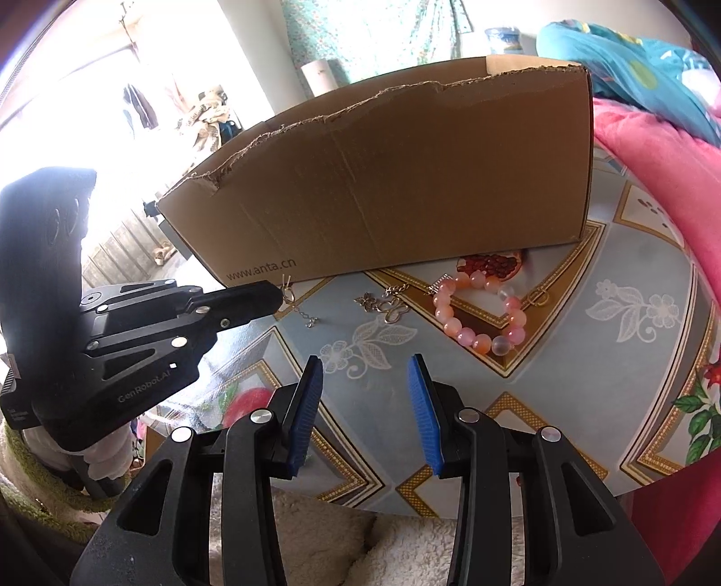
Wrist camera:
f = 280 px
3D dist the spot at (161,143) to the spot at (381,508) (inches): 100.1
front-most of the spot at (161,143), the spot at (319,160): spot at (319,160)
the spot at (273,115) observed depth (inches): 57.0
